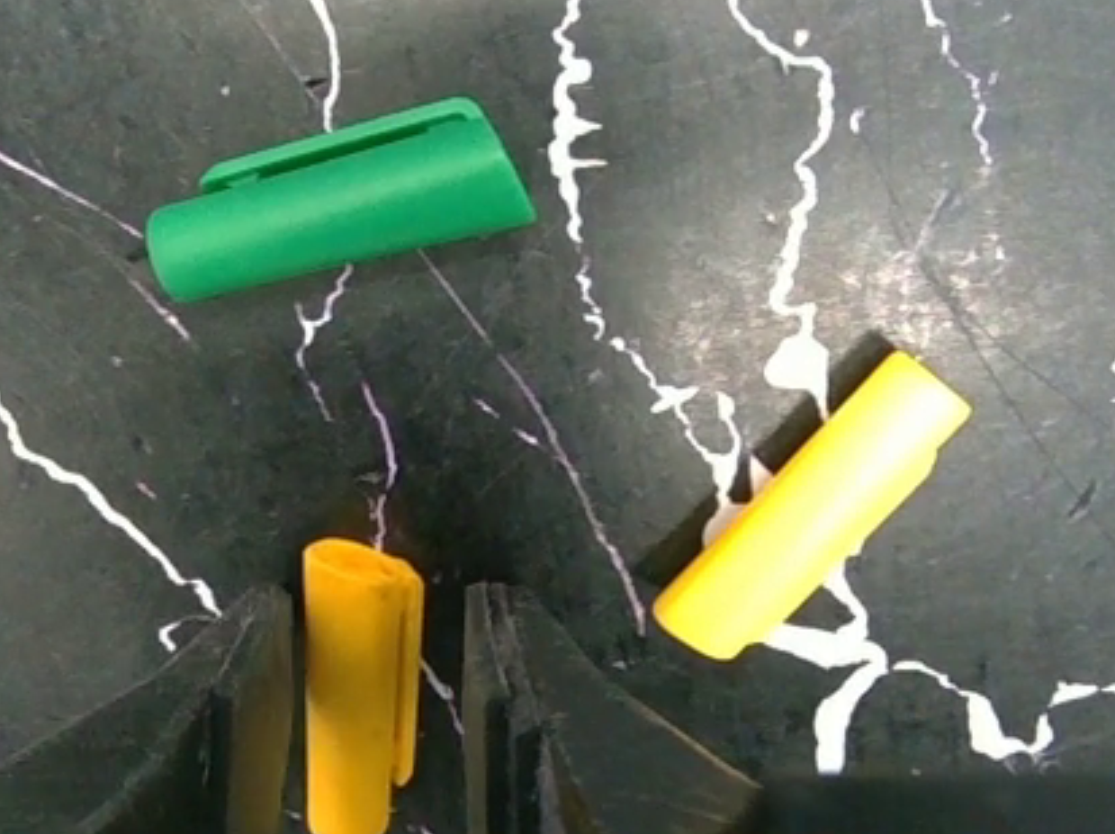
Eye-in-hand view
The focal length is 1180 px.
If the robot grabbed at the view's centre and missed the yellow-orange cap near <857, 465>, which way should the next attempt move, right or left?
Answer: Right.
Assuming grippers parked at each side edge of the image and the closer one picks things up, will the left gripper pick up the yellow-orange cap near <857, 465>?
Answer: No.
